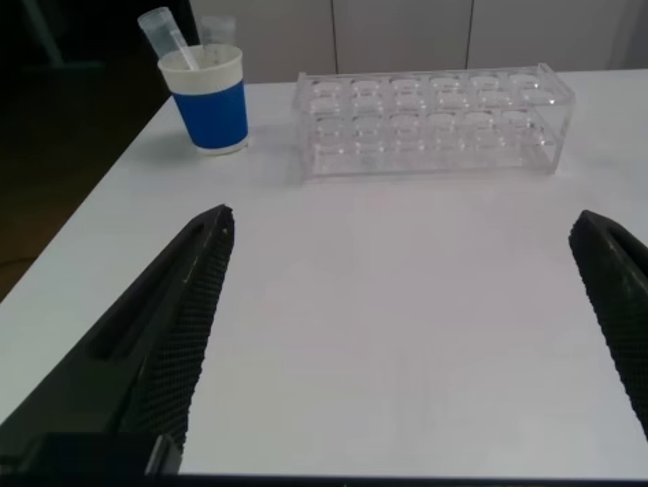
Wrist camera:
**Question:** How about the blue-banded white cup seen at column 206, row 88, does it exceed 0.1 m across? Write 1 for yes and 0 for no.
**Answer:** 0

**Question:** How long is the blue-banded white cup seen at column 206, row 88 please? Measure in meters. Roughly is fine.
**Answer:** 0.10 m

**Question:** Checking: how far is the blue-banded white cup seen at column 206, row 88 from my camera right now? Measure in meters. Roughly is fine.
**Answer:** 0.41 m

